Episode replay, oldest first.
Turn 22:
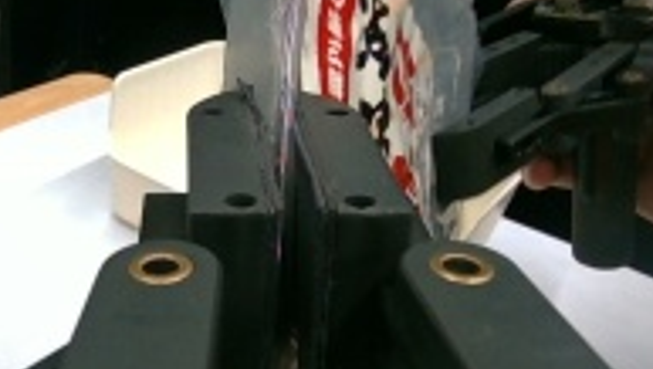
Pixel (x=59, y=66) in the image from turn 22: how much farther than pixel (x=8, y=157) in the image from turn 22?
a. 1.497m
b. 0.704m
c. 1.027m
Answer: c.
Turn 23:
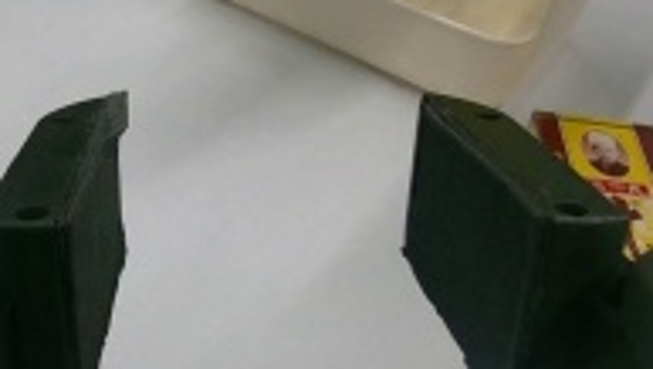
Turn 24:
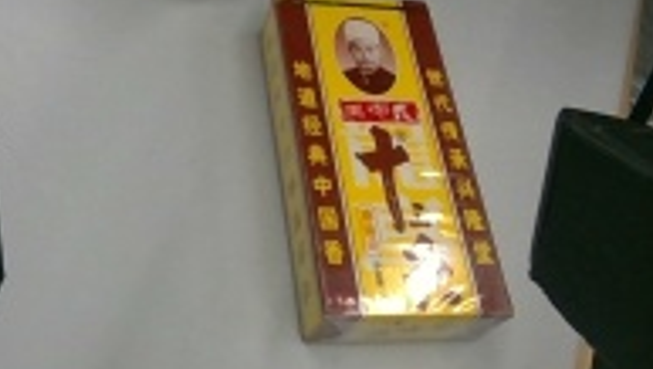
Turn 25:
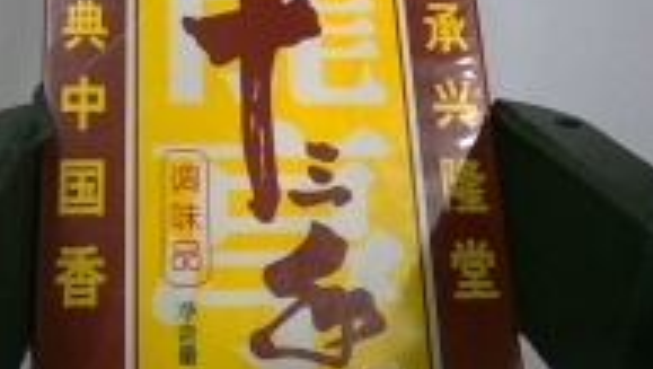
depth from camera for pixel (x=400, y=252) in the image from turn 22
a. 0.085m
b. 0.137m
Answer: a.
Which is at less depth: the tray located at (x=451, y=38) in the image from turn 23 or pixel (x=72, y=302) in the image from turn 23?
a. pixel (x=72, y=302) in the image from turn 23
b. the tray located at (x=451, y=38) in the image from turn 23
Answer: a.
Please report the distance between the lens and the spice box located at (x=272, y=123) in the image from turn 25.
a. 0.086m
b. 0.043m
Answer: a.
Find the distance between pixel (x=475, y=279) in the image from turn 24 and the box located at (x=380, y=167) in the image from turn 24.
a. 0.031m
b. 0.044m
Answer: b.
